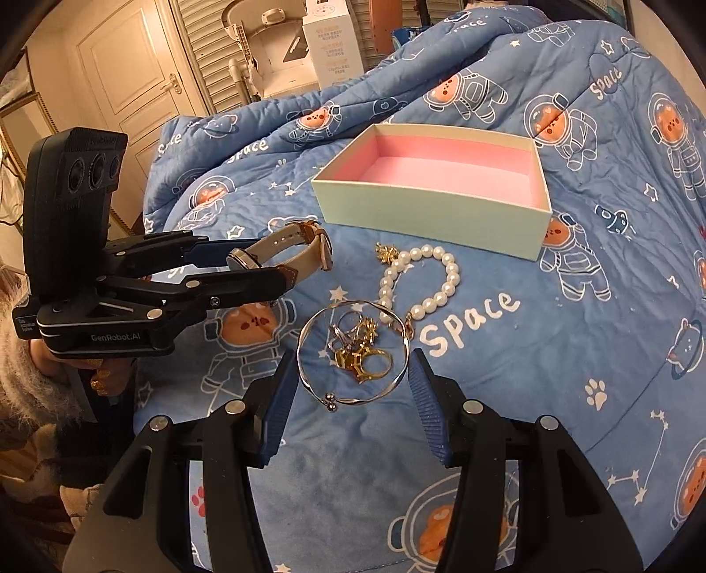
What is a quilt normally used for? A quilt is normally used to keep a person warm in bed.
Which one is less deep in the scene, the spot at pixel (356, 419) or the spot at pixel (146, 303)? the spot at pixel (146, 303)
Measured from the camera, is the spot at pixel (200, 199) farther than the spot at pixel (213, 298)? yep
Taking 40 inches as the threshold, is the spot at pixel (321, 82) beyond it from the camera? nope
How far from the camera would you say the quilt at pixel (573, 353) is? 5.0 inches
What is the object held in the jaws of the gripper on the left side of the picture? A wristwatch.
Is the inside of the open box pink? Yes, it is pink.
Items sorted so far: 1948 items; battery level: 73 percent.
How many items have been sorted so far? A total of 1948 items have been sorted so far.
